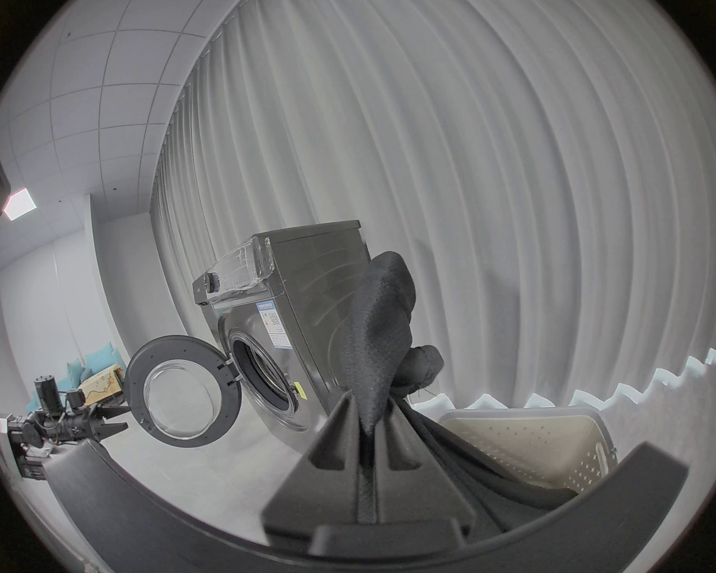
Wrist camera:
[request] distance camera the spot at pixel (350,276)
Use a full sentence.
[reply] Relative to the camera, the spot at pixel (350,276) sits at a depth of 0.597 m.
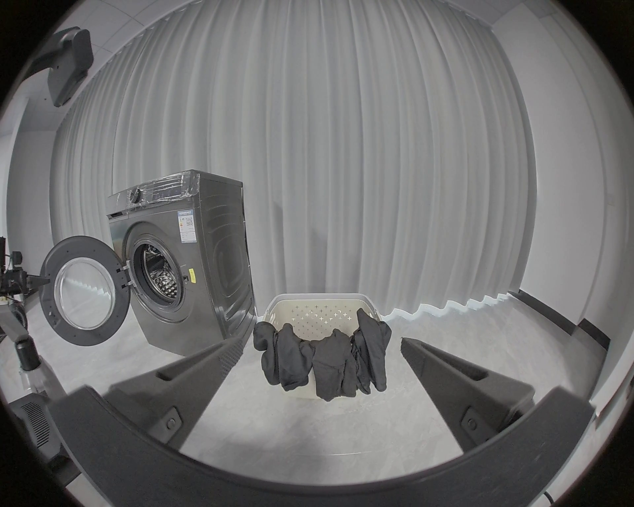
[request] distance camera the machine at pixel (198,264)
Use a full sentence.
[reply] Relative to the camera, the machine at pixel (198,264) sits at a depth of 0.528 m.
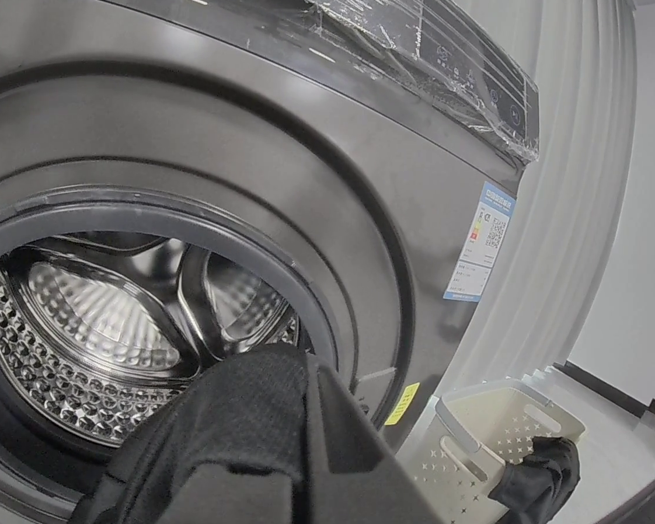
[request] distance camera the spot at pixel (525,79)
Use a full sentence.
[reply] Relative to the camera, the spot at pixel (525,79) sits at a depth of 0.258 m.
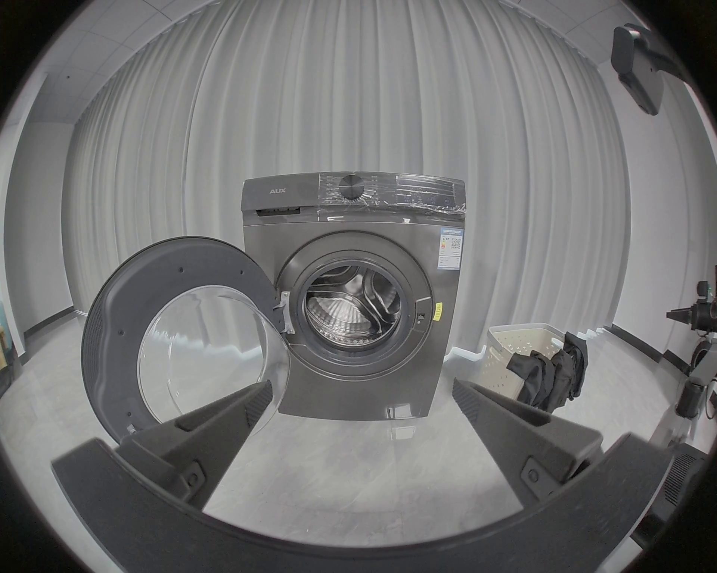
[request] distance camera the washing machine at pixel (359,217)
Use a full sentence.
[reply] Relative to the camera, the washing machine at pixel (359,217) sits at a depth of 0.459 m.
